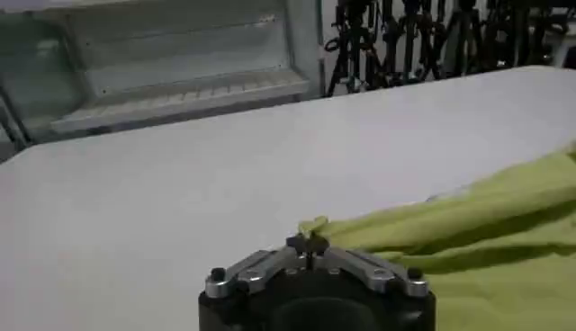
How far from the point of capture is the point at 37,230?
33.1cm

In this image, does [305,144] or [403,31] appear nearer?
[305,144]

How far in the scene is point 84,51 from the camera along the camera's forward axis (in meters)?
1.227

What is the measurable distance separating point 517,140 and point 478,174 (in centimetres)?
12.4

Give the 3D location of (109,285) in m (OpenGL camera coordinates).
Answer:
(-0.151, -0.098, -0.248)

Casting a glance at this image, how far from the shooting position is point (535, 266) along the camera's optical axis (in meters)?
0.221

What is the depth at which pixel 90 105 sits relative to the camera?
1.160m

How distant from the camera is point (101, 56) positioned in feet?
4.085

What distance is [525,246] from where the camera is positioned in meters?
0.236

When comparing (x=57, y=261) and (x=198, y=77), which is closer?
(x=57, y=261)

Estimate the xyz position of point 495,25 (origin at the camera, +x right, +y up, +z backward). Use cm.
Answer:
(86.4, 60.2, -123.2)

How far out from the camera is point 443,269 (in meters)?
0.231

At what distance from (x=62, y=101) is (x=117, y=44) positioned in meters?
0.332

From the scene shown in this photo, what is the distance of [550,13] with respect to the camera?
1.255 m

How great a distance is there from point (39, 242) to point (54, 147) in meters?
0.334

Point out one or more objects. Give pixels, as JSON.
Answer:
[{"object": "cloth", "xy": [313, 225]}]

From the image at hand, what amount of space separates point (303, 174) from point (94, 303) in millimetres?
248

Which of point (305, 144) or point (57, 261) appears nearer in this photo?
point (57, 261)
